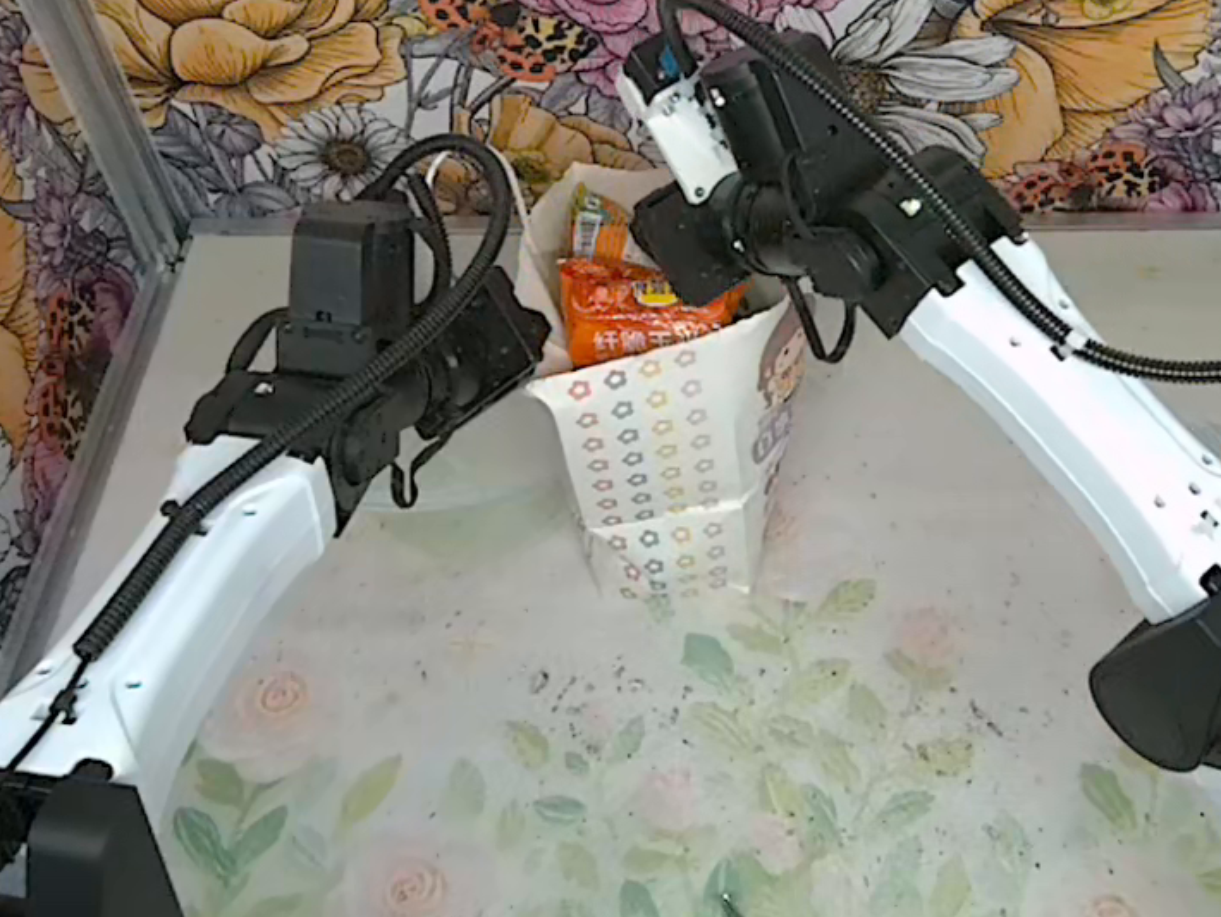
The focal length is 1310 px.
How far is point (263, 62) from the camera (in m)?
1.14
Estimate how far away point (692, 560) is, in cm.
93.6
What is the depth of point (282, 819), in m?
0.88
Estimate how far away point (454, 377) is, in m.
0.73
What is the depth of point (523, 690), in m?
0.94
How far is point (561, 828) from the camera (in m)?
0.88
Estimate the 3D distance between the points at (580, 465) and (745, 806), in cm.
26.2
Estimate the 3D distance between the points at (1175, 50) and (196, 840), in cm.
98.1
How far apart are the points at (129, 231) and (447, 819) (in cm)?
66.6
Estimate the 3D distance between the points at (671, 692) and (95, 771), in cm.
53.5
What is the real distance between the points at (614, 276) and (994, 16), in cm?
45.0
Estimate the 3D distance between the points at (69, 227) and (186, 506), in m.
0.70
